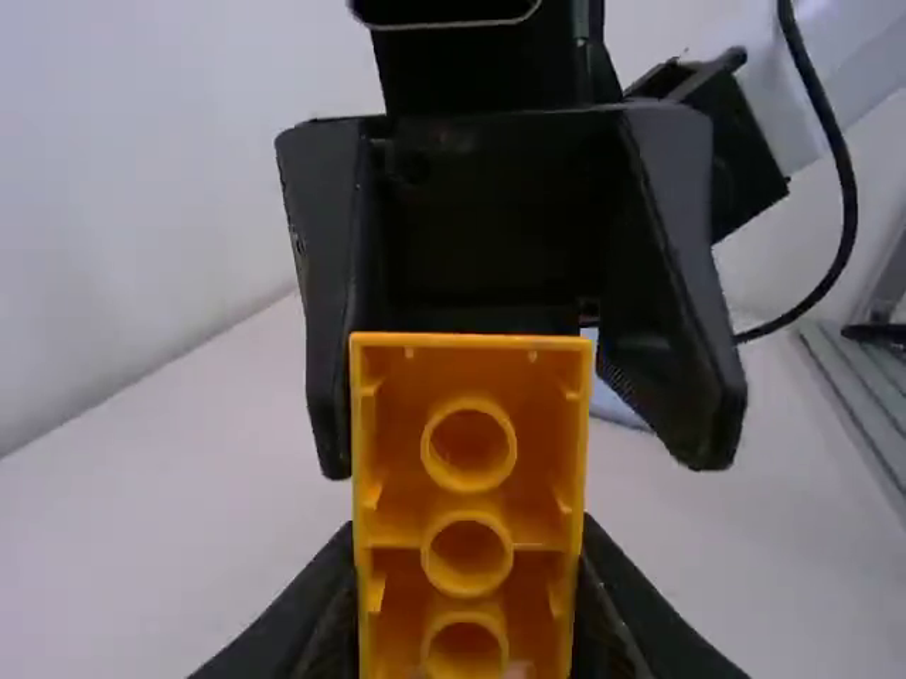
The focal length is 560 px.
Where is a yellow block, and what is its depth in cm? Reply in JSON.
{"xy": [470, 423], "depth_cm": 8.4}
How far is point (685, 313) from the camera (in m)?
0.082
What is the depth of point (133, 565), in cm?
32.8
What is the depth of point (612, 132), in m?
0.128
